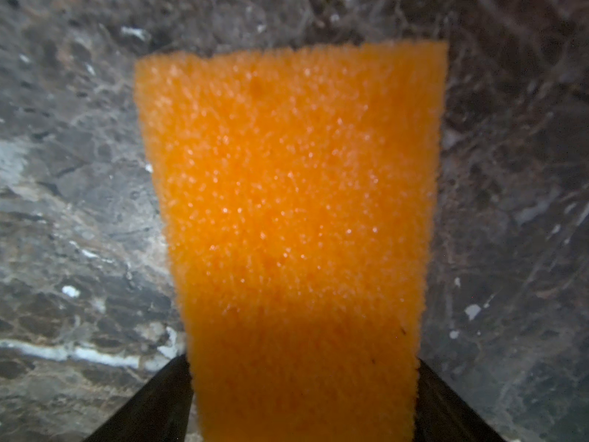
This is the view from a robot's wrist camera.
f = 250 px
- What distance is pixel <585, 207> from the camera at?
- 3.3 inches
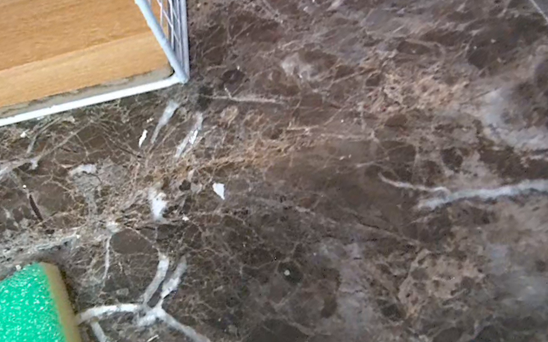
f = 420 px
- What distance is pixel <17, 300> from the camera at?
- 6.6 inches
